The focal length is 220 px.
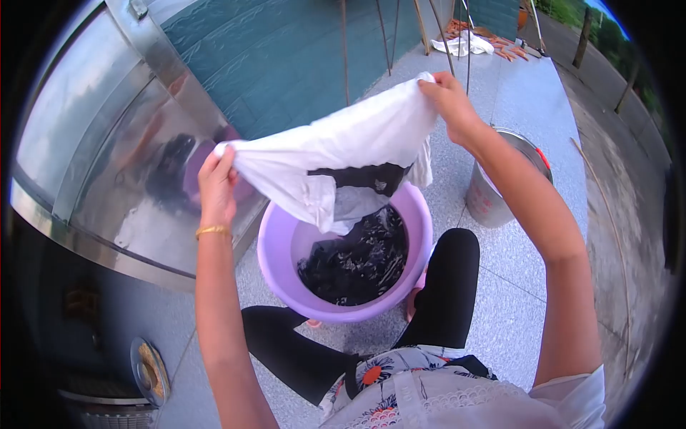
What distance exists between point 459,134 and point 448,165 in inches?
30.08

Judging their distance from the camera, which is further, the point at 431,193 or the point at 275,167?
the point at 431,193

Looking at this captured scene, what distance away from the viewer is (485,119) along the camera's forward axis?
0.983m

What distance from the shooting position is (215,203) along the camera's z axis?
0.268 meters

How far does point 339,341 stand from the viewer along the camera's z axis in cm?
71.1

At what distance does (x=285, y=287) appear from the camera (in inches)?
25.89

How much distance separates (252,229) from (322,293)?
0.437 meters

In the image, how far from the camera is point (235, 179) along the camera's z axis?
1.064 ft

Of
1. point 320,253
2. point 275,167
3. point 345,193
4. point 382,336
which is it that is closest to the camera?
point 275,167

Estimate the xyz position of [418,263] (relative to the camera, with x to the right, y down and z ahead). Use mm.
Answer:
(209, 130, 594)

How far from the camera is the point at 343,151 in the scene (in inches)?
13.17

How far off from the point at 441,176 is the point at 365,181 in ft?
1.932

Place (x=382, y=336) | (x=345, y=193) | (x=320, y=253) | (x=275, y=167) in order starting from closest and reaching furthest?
(x=275, y=167)
(x=345, y=193)
(x=382, y=336)
(x=320, y=253)

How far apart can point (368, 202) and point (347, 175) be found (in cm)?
11.7

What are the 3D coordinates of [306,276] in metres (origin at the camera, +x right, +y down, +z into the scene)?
(-0.144, 0.214, 0.788)

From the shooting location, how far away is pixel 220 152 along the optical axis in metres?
0.281

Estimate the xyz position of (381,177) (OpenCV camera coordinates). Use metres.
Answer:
(0.075, -0.083, 0.439)

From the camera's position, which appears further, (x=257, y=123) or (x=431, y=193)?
(x=431, y=193)

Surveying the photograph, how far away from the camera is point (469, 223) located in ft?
2.572

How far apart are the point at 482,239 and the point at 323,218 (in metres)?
0.655

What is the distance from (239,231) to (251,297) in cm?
28.7

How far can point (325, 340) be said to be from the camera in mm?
719

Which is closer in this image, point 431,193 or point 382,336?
point 382,336
